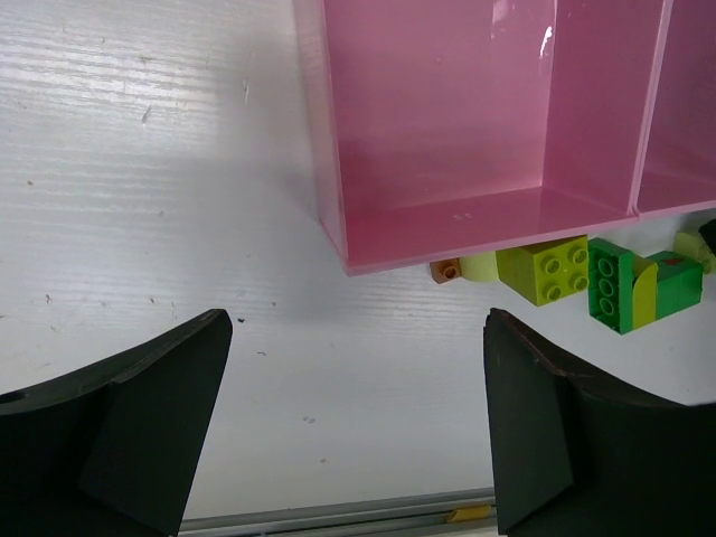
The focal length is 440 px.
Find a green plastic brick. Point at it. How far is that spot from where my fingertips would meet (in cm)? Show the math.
Where the fingertips would meet: at (340, 321), depth ≈ 14.9 cm
Green plastic brick: at (610, 262), depth ≈ 29.1 cm
Ahead = object depth − fingertip depth = 29.1 − 14.9 = 14.2 cm
Right of the fingertips ≈ 17.4 cm
Down from the fingertips ≈ -2.3 cm
Straight-line distance = √(ahead² + right² + down²) = √(14.2² + 17.4² + (-2.3)²) = 22.6 cm
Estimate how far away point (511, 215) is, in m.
0.23
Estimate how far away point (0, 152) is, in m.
0.20
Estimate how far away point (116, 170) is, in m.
0.22
